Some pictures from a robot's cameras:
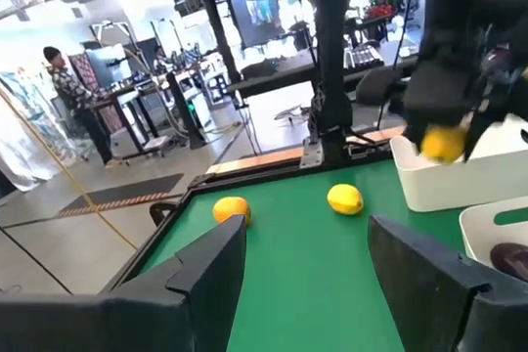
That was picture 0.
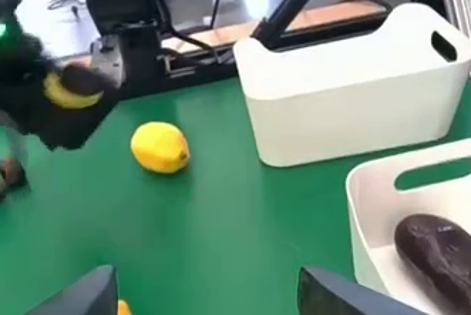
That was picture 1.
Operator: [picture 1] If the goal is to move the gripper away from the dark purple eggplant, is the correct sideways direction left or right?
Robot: left
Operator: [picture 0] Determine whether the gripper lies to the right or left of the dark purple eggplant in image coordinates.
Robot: left
